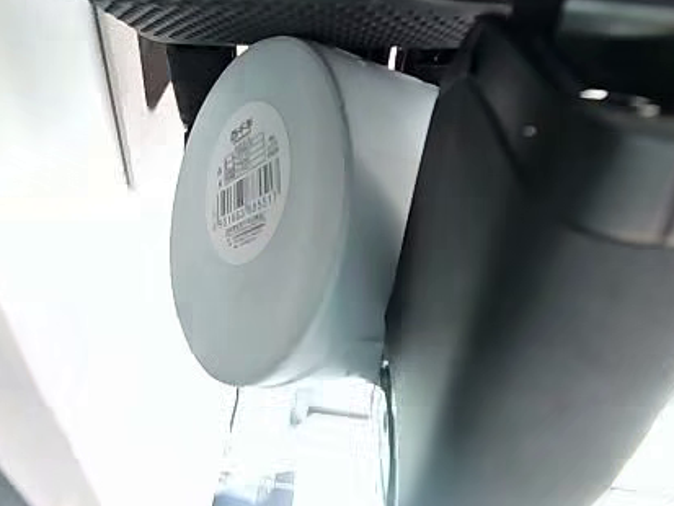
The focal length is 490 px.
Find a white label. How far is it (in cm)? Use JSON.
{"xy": [248, 178], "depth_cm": 9.2}
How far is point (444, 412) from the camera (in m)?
0.06
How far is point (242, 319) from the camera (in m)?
0.09
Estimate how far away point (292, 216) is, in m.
0.08
